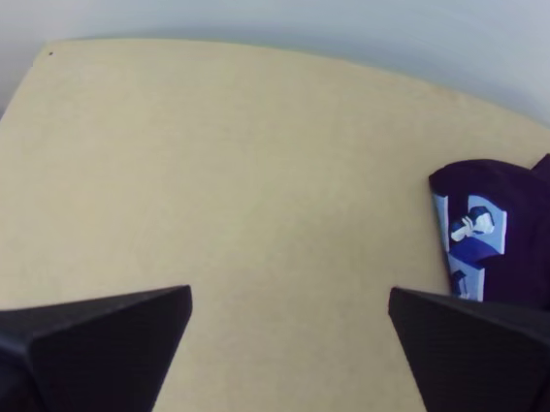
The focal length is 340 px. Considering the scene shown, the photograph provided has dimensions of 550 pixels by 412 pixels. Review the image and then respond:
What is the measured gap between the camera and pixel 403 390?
25.3 centimetres

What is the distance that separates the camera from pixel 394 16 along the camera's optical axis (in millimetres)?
364

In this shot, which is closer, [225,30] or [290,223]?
[290,223]

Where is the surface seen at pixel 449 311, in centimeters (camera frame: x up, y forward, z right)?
(-2.6, 7.1, 4.2)

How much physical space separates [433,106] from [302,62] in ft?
0.605

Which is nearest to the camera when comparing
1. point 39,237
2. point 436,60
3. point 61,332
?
point 61,332

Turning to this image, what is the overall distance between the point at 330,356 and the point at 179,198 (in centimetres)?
19.4

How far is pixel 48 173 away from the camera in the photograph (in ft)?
0.962

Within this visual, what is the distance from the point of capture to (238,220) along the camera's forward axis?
11.83 inches

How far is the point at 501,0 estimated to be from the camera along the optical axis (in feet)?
0.993

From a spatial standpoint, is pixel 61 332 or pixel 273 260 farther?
pixel 273 260

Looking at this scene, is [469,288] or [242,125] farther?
[242,125]

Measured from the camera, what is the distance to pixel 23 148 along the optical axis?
30.0cm

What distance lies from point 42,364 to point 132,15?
44.6cm

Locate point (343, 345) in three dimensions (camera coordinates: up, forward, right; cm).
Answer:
(-12.0, 26.6, 5.8)

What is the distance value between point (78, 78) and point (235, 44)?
0.684 feet

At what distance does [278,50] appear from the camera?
39.9 cm

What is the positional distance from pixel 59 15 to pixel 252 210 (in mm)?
386

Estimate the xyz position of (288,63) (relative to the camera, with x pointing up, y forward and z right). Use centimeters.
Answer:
(17.8, 39.2, 1.6)

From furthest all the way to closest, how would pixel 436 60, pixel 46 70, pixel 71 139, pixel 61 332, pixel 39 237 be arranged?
pixel 436 60 > pixel 46 70 > pixel 71 139 > pixel 39 237 > pixel 61 332

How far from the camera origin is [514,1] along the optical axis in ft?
0.975

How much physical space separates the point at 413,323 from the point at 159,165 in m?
0.282

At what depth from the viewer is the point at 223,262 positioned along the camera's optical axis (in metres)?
0.283
